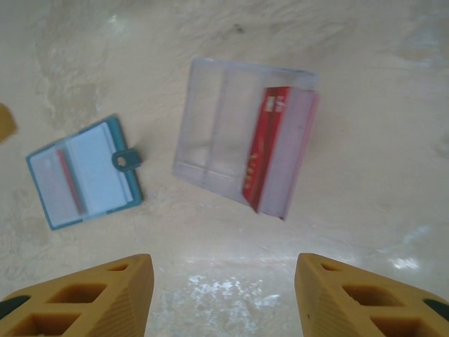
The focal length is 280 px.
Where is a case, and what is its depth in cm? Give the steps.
Position in the image: (224, 126)
Endpoints: (226, 196), (259, 65)
Span in the image = √((259 - 226)² + (196 - 65)²) = 135 px
Actual span ≈ 12.9 cm
Distance = focal length · actual span / span in the image = 280 · 12.9 / 135 = 26.8 cm
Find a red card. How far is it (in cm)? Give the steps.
Position in the image: (265, 147)
Endpoints: (246, 201), (278, 87)
Span in the image = √((278 - 246)² + (201 - 87)²) = 118 px
Actual span ≈ 8.6 cm
Distance = focal length · actual span / span in the image = 280 · 8.6 / 118 = 20.4 cm
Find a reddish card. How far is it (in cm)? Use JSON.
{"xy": [69, 181], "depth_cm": 34.5}
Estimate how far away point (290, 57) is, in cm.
24.2
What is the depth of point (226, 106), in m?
0.267
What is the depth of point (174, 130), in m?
0.290
